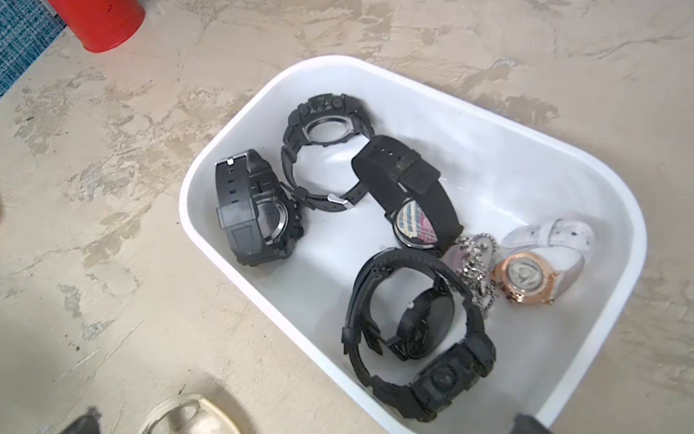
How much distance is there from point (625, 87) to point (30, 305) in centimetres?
50.6

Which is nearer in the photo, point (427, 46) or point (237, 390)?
point (237, 390)

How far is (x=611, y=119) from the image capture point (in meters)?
0.32

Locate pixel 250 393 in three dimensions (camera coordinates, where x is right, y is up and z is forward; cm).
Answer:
(-6.5, -10.8, 26.7)

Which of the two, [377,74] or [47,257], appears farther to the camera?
[47,257]

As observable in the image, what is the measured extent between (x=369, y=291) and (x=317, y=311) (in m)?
0.05

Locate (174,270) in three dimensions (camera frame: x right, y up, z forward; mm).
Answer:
(-141, -41, 324)

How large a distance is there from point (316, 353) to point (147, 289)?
0.19 meters

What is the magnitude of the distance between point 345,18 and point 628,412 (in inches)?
15.13

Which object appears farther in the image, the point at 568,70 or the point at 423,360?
the point at 568,70

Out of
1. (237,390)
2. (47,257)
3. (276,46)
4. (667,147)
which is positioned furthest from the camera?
(276,46)

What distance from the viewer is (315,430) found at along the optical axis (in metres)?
0.25

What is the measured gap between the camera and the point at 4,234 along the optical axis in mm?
381

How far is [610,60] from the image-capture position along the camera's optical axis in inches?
13.40

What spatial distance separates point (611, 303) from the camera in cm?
19.1

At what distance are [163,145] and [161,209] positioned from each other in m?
0.07

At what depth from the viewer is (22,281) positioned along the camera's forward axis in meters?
0.35

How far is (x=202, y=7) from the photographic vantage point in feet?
1.66

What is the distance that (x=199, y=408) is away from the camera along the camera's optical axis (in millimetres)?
265

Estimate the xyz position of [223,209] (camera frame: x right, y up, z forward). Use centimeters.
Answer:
(-7.9, 0.4, 25.4)

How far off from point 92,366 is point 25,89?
40.6 centimetres

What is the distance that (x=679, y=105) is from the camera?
0.31 meters

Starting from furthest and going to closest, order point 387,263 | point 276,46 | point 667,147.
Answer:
point 276,46 > point 667,147 > point 387,263
